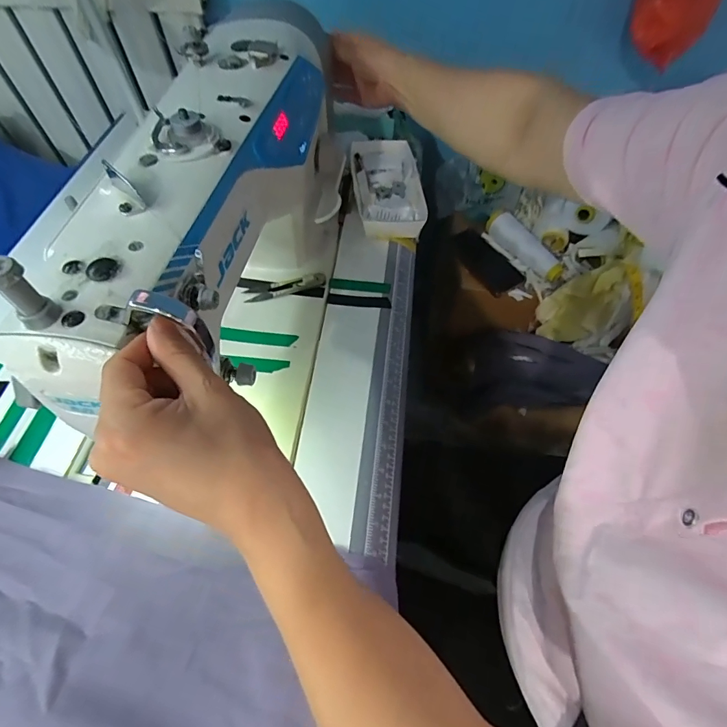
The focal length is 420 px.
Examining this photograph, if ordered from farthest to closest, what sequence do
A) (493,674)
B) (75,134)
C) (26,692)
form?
(75,134)
(493,674)
(26,692)

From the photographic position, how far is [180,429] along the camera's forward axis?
18.4 centimetres

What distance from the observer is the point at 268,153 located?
0.353m

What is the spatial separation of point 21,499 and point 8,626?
103 millimetres

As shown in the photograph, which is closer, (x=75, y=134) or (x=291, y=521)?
(x=291, y=521)

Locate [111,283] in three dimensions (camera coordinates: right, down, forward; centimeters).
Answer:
(-14.1, -4.5, 23.3)

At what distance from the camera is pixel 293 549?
19.6 centimetres

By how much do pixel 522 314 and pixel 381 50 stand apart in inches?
19.53

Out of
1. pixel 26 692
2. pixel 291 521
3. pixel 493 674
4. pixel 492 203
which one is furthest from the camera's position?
pixel 492 203

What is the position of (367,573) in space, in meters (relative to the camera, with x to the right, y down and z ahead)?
(0.003, 0.180, 0.356)

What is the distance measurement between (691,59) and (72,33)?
1013 millimetres

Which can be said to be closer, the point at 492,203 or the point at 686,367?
the point at 686,367

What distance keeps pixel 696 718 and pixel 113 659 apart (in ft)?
1.190

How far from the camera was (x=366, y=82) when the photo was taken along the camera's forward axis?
0.537 meters

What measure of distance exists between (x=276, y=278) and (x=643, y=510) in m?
0.454

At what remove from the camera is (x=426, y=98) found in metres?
0.463

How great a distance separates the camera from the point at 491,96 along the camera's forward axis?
0.400 metres

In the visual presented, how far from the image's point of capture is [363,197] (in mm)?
599

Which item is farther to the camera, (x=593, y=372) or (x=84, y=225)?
(x=593, y=372)

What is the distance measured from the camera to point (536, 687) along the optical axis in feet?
1.299

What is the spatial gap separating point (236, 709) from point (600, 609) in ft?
0.853

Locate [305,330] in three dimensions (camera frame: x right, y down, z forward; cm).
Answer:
(-6.8, -3.9, 49.0)

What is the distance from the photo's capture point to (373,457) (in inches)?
16.07
